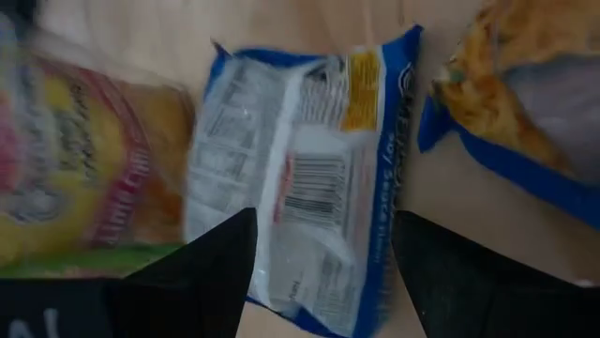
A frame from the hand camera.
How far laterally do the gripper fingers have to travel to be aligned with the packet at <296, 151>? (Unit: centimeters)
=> left by 1.3 cm
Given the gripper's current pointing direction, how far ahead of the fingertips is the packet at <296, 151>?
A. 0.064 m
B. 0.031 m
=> B
